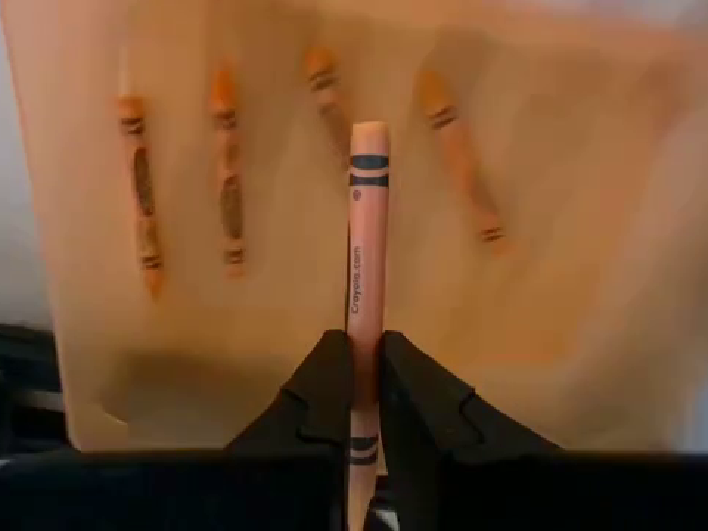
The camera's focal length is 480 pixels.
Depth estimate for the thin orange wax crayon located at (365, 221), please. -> 99 millimeters.
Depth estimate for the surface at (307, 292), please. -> 237 millimeters.
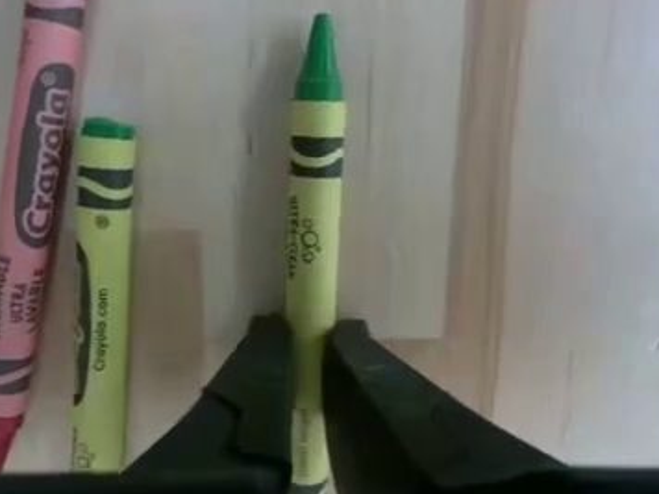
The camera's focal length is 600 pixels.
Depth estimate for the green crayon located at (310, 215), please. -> 96 millimeters.
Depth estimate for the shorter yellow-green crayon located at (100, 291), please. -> 94 millimeters.
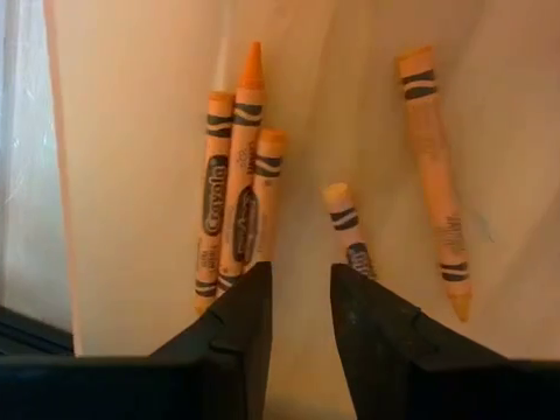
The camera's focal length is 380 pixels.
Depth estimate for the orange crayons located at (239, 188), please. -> 126 millimeters.
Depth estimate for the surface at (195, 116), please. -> 126 millimeters.
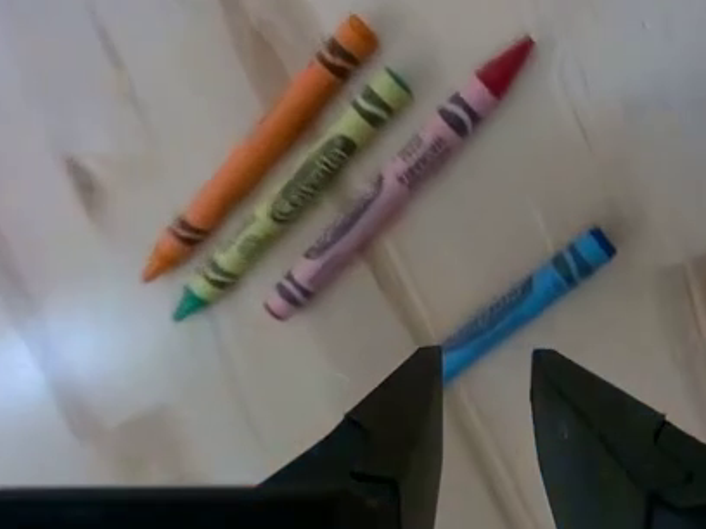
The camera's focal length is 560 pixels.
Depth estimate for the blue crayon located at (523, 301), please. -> 128 millimeters.
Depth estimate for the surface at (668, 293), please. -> 120 millimeters.
